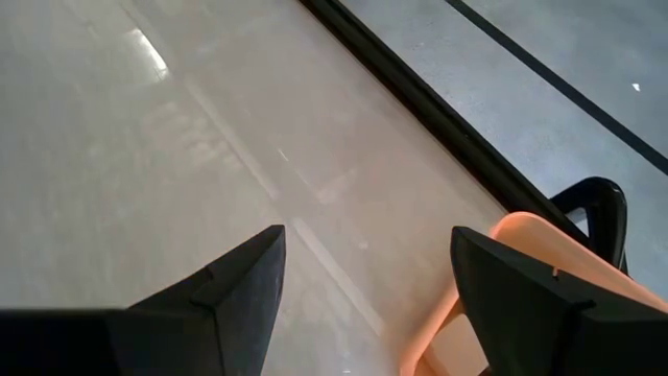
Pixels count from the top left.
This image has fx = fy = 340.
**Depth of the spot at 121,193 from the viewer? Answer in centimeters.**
about 26.6 centimeters

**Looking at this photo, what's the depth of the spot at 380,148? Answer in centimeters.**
about 30.2 centimeters

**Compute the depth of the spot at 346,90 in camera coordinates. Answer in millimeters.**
about 327 millimeters

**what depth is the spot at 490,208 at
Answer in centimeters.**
about 28.5 centimeters

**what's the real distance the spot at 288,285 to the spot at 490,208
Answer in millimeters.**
about 178 millimeters

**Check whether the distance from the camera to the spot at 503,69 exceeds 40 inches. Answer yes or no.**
yes

